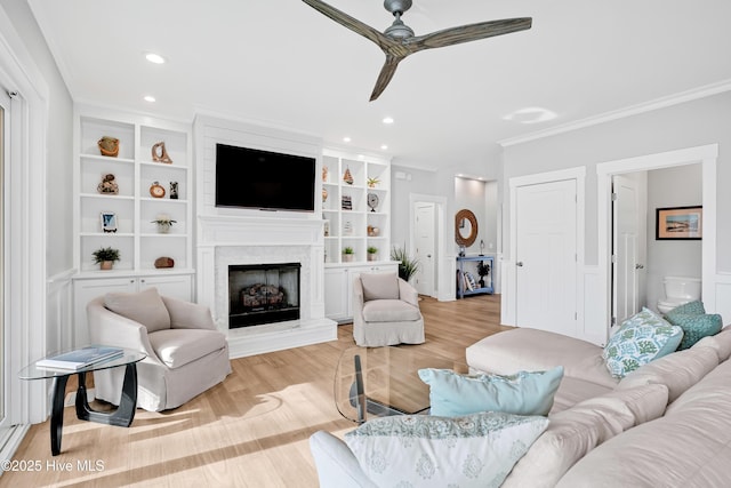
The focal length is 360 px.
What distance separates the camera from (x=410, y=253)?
6.51 meters

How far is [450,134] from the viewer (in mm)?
4684

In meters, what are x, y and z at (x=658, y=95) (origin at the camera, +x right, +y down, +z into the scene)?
(2.78, -1.41, 3.41)

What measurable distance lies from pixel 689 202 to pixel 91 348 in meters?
6.60

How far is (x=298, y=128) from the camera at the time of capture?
4.38 meters

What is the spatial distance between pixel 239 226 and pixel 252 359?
4.71ft

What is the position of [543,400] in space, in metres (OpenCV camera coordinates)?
(0.48, 0.43, 0.98)

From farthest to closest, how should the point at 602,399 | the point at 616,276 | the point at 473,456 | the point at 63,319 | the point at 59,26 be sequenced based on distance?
the point at 616,276 → the point at 63,319 → the point at 59,26 → the point at 602,399 → the point at 473,456

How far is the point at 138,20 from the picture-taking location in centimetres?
227

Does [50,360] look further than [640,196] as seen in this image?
No

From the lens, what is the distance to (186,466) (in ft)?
6.24

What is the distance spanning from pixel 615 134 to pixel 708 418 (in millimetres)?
3972

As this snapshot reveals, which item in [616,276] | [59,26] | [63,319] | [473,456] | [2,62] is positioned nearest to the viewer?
[473,456]

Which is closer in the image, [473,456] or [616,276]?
[473,456]

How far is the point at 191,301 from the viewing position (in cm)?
396

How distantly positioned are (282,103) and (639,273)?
487 centimetres

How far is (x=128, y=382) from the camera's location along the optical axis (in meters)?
2.28

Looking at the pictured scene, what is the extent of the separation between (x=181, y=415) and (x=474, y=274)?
6913 mm

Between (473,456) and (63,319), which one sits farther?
(63,319)

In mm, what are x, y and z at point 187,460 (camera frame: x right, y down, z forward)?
(-971, 1180, 1966)

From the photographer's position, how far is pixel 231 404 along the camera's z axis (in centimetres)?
264

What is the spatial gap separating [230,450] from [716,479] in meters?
2.13

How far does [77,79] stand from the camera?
3146mm
